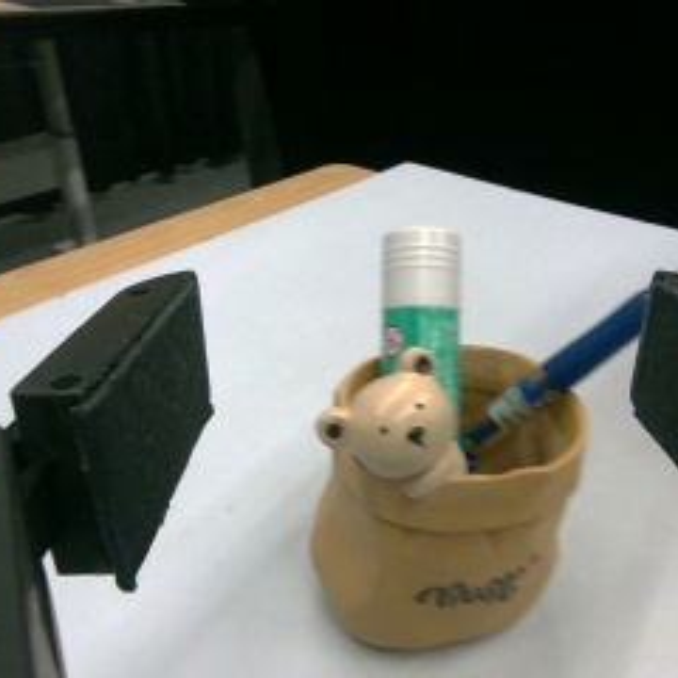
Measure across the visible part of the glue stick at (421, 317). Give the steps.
True size ≈ 2.3 cm
Opposite edges: (385, 317), (459, 317)
Size in pixels = 459 - 385 = 74 px
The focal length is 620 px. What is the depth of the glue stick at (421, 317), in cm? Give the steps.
Distance from the camera = focal length · true size / size in pixels = 620 · 2.3 / 74 = 19.3 cm
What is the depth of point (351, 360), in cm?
34.6
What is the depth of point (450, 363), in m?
0.194
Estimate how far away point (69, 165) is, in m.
1.652
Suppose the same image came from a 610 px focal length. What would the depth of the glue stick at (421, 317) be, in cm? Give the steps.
Distance from the camera = focal length · true size / size in pixels = 610 · 2.3 / 74 = 19.0 cm
